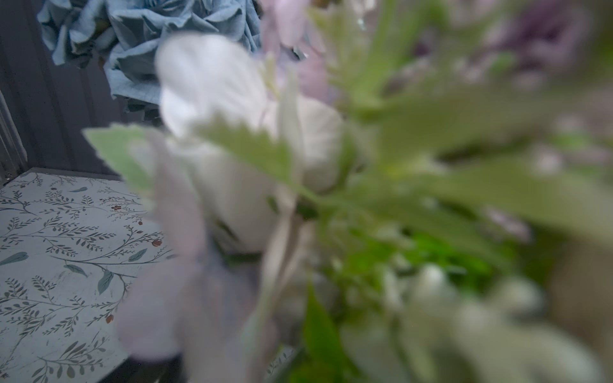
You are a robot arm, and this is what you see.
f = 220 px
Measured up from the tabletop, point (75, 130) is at 8.0 centimeters.
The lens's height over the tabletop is 35.1 centimeters.
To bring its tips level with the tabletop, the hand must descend 26.2 centimeters.
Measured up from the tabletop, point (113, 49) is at 32.2 centimeters.
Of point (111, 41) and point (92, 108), point (111, 41) is higher.
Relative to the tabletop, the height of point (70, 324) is 0.0 centimeters.
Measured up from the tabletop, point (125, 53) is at 32.3 centimeters.
